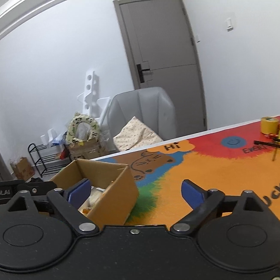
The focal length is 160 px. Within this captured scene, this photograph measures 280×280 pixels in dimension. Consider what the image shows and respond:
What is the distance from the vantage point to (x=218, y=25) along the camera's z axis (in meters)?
1.069

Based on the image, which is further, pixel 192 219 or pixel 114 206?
pixel 114 206

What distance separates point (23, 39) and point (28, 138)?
1511 millimetres

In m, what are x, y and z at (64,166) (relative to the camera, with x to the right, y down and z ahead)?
(-1.103, 0.382, 2.135)

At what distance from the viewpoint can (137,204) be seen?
0.345 meters

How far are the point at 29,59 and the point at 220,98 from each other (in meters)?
2.469

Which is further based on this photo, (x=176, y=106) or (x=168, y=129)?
(x=176, y=106)

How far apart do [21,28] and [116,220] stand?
268.9cm

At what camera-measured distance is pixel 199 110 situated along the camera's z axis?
2.076 metres

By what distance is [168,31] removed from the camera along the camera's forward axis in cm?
166.0

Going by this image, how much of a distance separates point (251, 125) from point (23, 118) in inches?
102.08

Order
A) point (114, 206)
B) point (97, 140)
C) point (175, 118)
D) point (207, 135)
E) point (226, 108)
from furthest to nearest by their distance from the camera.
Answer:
point (97, 140)
point (226, 108)
point (175, 118)
point (207, 135)
point (114, 206)

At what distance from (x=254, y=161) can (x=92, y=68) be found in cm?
192.4

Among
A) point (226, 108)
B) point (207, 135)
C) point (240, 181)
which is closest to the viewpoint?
point (240, 181)

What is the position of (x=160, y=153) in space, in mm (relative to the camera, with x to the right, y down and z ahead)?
(71, 45, 544)

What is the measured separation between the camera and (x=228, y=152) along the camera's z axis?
17.58 inches

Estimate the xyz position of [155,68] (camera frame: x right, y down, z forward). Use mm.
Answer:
(196, -881, 1839)

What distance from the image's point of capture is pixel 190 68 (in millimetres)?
1852

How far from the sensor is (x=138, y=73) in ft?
6.073

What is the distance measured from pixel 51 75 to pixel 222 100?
2083 mm

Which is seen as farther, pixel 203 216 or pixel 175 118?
pixel 175 118

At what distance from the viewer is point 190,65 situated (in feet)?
6.035

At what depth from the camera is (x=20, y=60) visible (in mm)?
1603
